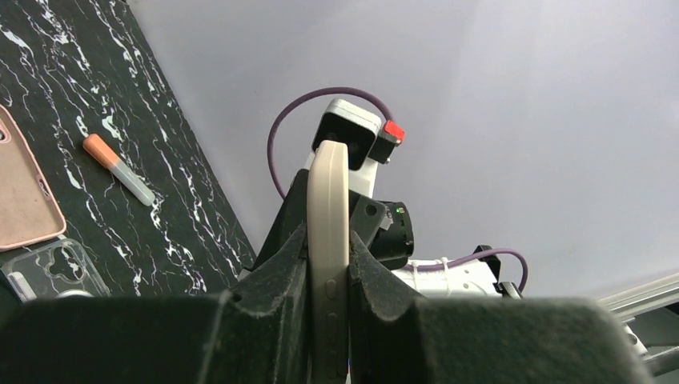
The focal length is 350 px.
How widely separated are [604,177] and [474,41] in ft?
1.255

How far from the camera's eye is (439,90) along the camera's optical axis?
27.82 inches

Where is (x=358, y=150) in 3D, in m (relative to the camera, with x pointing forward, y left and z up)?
(0.260, -0.019, 0.034)

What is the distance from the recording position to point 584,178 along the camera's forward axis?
700 millimetres

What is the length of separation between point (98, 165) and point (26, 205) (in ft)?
0.402

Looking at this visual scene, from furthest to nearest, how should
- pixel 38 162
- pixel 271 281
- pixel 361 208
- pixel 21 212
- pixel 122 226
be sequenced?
1. pixel 122 226
2. pixel 38 162
3. pixel 21 212
4. pixel 361 208
5. pixel 271 281

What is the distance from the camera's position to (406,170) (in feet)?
2.444

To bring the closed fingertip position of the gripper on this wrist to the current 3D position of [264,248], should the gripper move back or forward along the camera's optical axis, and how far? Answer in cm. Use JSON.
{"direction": "forward", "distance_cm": 9.3}

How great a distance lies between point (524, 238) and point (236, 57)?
73.7 cm

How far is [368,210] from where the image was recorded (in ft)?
0.789

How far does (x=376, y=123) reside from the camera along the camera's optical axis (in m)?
0.251

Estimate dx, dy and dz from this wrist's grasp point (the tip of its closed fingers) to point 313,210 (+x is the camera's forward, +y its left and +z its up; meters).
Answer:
(-0.045, 0.004, 0.013)

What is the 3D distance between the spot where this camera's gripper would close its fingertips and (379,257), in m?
0.190

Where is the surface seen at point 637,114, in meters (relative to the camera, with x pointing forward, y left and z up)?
(0.662, -0.590, 0.158)

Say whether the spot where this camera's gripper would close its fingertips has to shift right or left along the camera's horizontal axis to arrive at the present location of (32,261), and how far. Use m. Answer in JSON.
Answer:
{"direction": "left", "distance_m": 0.281}

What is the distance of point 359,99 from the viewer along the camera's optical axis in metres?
0.715

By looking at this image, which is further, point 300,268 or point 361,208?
point 361,208

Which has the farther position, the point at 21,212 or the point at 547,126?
the point at 547,126

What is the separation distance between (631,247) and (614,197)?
11.8 cm

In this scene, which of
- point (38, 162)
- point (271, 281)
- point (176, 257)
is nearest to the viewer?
point (271, 281)

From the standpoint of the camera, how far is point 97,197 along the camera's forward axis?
1.399 feet

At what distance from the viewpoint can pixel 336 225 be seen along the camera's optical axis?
10.4 cm

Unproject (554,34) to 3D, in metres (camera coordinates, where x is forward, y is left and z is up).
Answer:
(0.655, -0.424, 0.310)

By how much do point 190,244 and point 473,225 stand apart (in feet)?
1.865

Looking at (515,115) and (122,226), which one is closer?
(122,226)

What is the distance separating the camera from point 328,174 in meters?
0.108

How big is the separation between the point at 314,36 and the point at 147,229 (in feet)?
1.654
